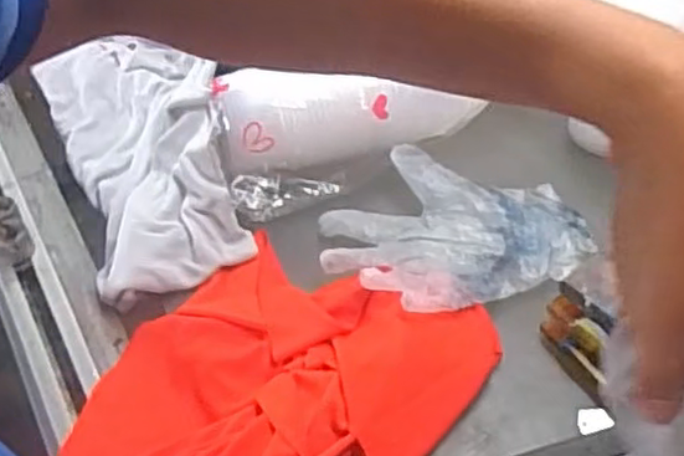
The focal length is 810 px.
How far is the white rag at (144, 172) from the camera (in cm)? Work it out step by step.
Edges: (110, 37), (187, 290)
True size ≈ 28.9 cm
Size in pixels = √((187 - 110)² + (290 - 37)²) = 264 px
Depth = focal length × true size / size in pixels = 810 × 28.9 / 264 = 88.7 cm
